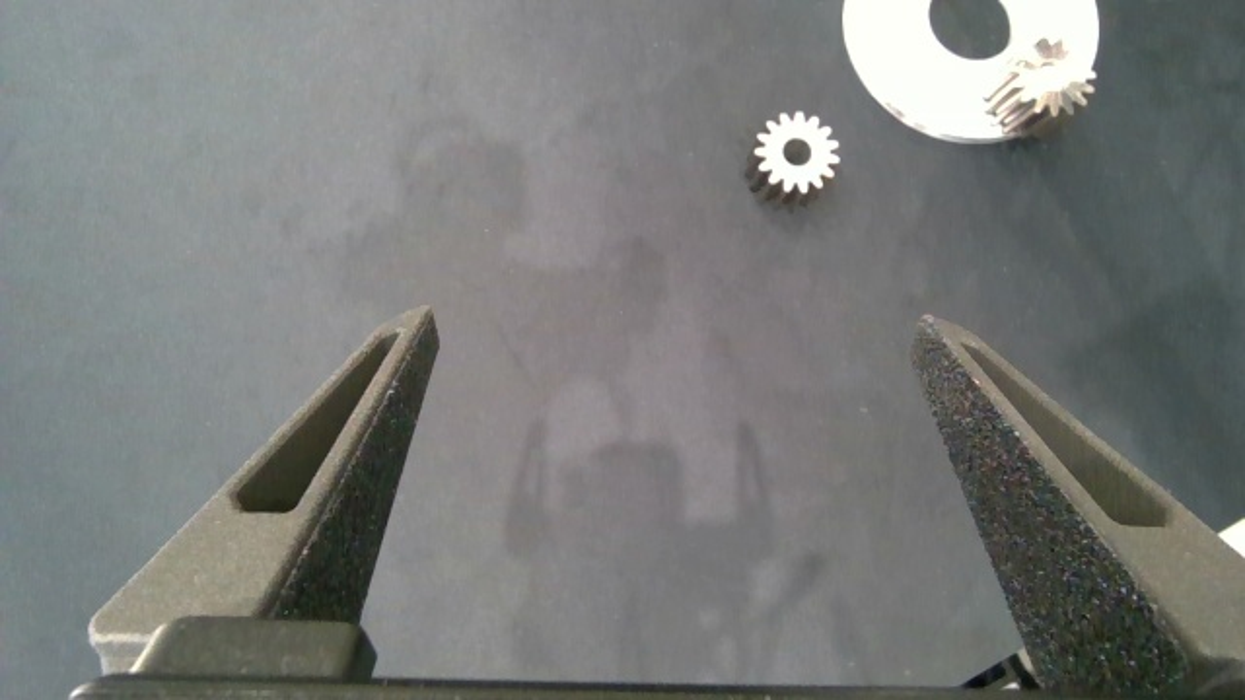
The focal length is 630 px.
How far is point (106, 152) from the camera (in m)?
0.328
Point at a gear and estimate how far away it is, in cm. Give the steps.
Location: (792, 158)
Endpoints: (782, 201), (807, 119)
Span in pixels = sqrt((807 - 782)^2 + (201 - 119)^2) = 86 px
Actual span ≈ 4.3 cm
Distance from the camera = focal length * actual span / span in pixels = 630 * 4.3 / 86 = 31.5 cm
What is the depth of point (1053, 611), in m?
0.083
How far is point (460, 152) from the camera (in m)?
0.333
